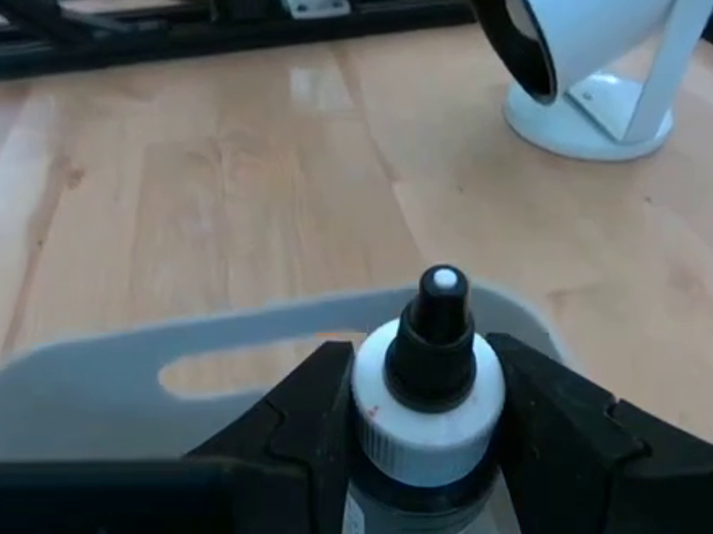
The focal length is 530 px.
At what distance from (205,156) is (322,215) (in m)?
0.10

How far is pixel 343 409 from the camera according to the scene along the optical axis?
0.08 metres

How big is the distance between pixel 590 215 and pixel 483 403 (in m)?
0.22

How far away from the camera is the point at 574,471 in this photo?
68 millimetres

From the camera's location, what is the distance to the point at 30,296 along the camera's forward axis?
25.0 centimetres

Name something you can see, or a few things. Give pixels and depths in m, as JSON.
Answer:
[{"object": "bottle", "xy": [427, 395], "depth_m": 0.085}]

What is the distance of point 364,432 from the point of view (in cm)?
8.9

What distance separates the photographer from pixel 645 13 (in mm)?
243

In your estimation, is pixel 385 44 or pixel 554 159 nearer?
pixel 554 159

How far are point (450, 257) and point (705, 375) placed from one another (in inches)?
4.60

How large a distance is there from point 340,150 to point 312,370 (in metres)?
0.26

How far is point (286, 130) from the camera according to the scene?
1.130 feet

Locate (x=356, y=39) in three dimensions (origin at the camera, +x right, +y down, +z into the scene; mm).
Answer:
(0, -191, 441)

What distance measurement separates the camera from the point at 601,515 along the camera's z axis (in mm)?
62

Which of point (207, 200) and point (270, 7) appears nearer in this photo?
point (207, 200)

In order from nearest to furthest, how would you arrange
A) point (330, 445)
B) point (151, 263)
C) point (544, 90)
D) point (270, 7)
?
point (330, 445)
point (151, 263)
point (544, 90)
point (270, 7)

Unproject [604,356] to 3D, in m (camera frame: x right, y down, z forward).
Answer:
(0.102, 0.037, 0.213)

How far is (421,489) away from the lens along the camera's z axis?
0.294 feet
